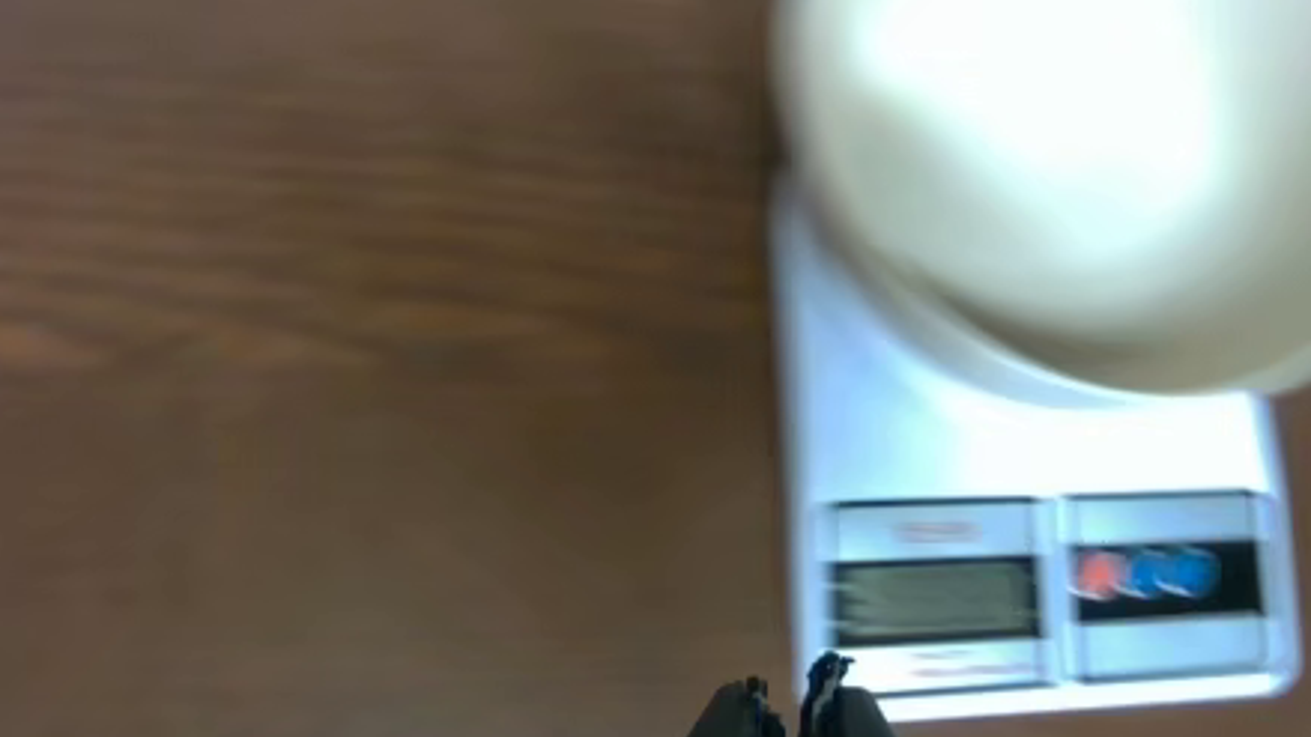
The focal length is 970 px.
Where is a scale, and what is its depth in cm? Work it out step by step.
Position in the image: (1046, 562)
Edge pixels: (788, 454), (1274, 430)
Apparent size = sqrt((1274 - 788)**2 + (454 - 430)**2) = 487 px
Physical size ~ 15.6 cm
Depth = focal length * physical size / apparent size = 970 * 15.6 / 487 = 31.1 cm
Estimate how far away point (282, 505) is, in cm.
27.6
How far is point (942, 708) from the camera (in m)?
0.276
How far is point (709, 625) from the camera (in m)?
0.285
